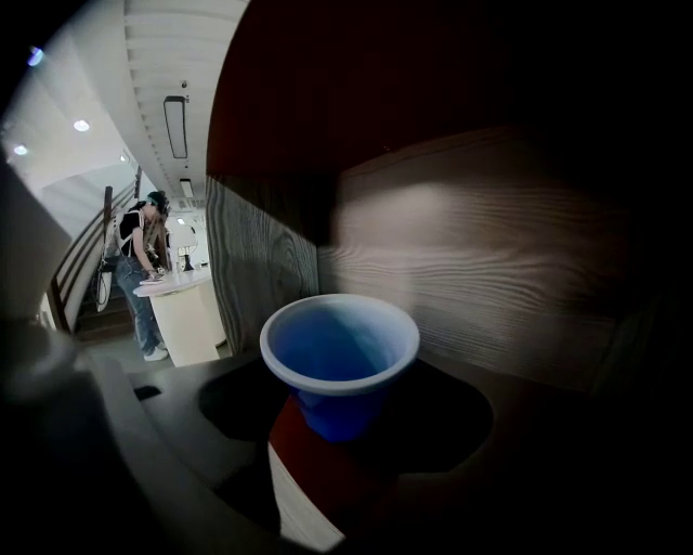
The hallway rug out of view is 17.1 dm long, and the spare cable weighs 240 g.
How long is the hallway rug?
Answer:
The hallway rug is 17.1 dm long.
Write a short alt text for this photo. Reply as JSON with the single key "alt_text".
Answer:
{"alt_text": "Wrist-camera view of a cup near wood-grain panels, with a person standing at a counter in the background."}
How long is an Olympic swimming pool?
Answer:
50 metres
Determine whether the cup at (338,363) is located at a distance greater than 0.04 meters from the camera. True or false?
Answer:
True
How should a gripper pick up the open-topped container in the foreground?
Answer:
Grip it gently by its sides and keep it upright so that it isn't crushed or tipped.
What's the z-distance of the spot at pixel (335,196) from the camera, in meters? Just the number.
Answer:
0.185
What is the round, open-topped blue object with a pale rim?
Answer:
A cup
